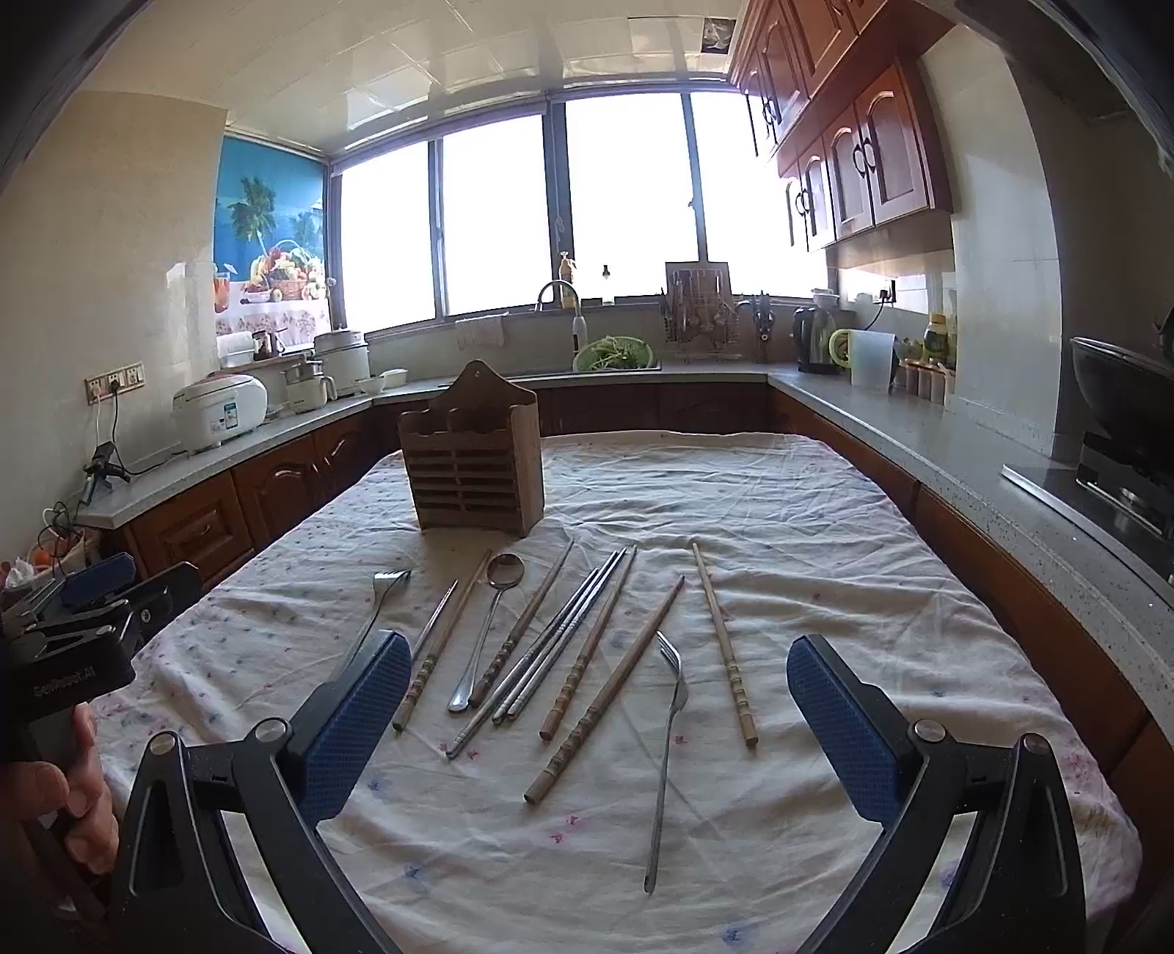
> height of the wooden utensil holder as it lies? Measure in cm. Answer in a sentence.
In this pose, the height of the wooden utensil holder is 15 cm.
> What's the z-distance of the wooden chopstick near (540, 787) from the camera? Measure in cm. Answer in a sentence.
From the lens, the wooden chopstick near (540, 787) is about 19 cm away.
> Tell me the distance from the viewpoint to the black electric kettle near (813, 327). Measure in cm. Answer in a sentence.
From the viewpoint of this photo, the black electric kettle near (813, 327) is 130 cm away.
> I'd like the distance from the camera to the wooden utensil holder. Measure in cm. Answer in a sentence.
The distance from the camera to the wooden utensil holder is 46 cm.
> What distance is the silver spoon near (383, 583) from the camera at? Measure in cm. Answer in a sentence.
Seen from the camera, the silver spoon near (383, 583) lies at a depth of 38 cm.
